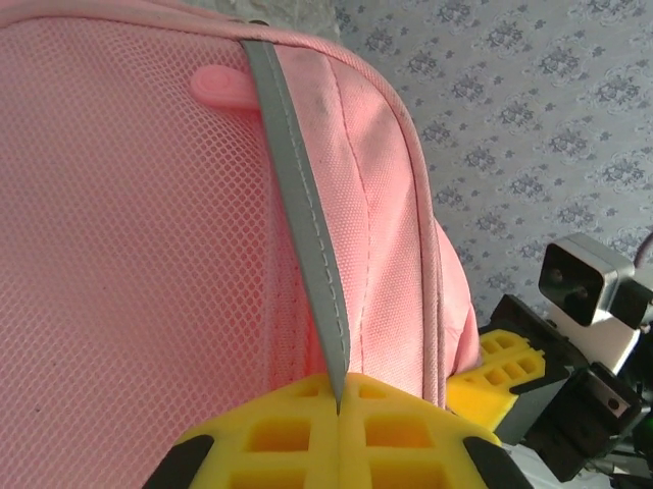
Going by depth from the camera, is point (630, 168) the nearer one relative to point (509, 234)? Yes or no?
Yes

Quick one: how much further out is point (631, 251) than point (578, 377)? Round it.
Around 38 cm

Which is nearest the camera out of point (473, 46) and point (598, 373)?
Point (598, 373)

Estimate depth: point (413, 72). Round it.
Around 67 cm

